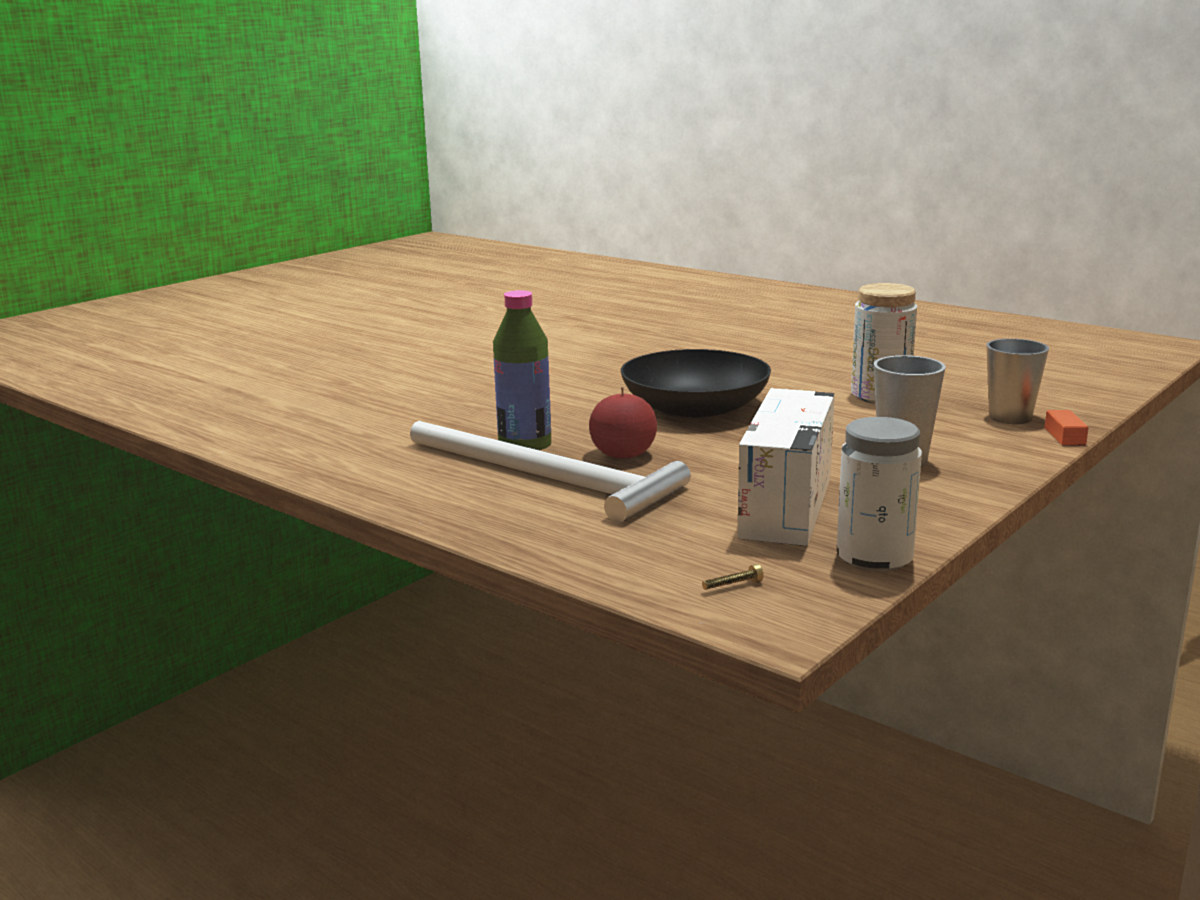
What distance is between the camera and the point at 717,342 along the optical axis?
67.94 inches

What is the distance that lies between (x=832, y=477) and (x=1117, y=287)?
761mm

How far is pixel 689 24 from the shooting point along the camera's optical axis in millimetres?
2068

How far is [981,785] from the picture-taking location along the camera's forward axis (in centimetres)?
204.4

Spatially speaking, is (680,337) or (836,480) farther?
(680,337)

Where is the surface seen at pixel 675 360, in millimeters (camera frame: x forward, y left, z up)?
(1517, -95, 113)

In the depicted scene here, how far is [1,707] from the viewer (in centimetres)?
209.1

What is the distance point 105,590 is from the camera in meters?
2.199

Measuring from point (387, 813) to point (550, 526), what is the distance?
3.513 ft

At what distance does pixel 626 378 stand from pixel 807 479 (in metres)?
0.399

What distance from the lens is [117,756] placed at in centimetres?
217.8

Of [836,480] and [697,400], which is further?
[697,400]

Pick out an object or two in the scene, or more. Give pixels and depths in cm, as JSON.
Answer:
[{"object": "box", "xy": [785, 467], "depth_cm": 105.8}, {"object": "bottle", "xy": [522, 376], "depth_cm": 128.8}]

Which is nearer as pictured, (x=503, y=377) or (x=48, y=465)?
(x=503, y=377)

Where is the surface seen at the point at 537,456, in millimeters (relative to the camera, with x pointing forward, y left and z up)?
(1240, 64, -7)

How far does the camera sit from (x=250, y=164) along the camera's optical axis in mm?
2248

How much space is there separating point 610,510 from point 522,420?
8.39 inches

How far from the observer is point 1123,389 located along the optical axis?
148.2 centimetres
